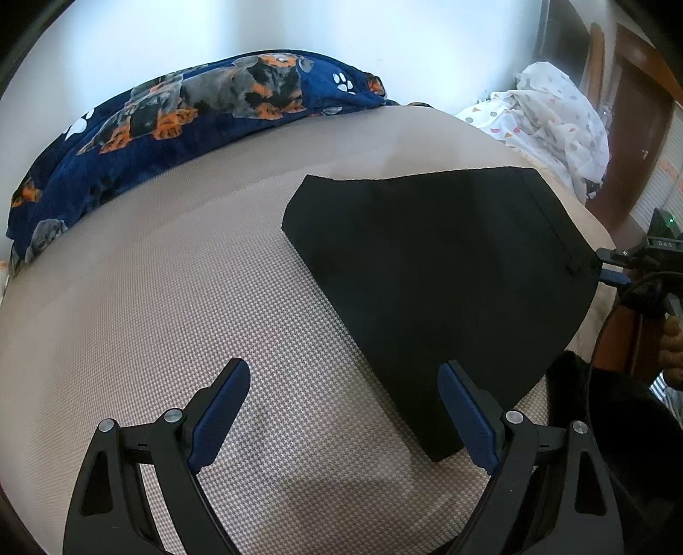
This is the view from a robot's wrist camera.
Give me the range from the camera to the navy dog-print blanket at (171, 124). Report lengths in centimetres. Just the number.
29.7

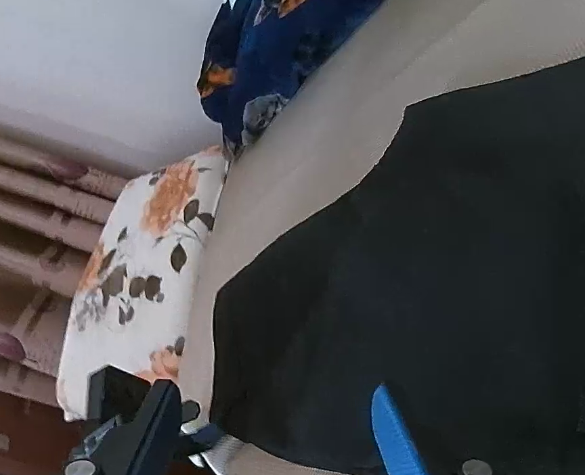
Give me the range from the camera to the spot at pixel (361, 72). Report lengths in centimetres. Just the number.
46.5

